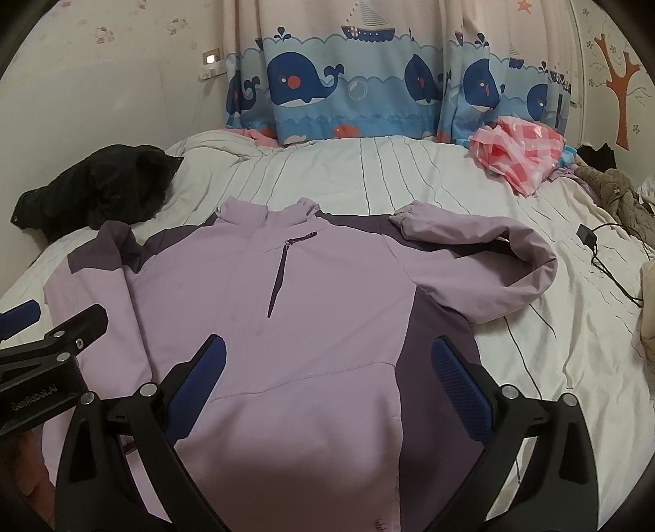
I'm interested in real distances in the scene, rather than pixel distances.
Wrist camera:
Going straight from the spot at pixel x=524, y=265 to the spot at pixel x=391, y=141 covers 26 inches.
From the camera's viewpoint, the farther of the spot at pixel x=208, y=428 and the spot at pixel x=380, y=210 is the spot at pixel x=380, y=210.
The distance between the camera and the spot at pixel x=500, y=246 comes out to 10 inches.
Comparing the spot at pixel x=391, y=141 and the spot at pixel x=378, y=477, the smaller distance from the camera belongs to the spot at pixel x=378, y=477.
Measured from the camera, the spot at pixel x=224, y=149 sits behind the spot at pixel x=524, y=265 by 20 inches.
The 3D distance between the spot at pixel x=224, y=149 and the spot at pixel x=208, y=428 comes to 33 inches.
